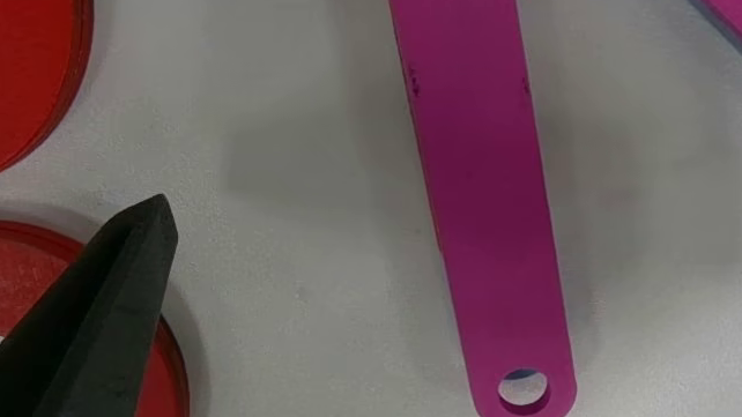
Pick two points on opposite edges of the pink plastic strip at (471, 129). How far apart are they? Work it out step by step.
Physical size ≈ 2.0 cm
Endpoints: (417, 139), (533, 118)
Size in the image = √((533 - 417)² + (139 - 118)²) = 118 px
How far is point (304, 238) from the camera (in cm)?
14.2
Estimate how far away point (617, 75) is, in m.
0.133
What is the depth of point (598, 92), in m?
0.134
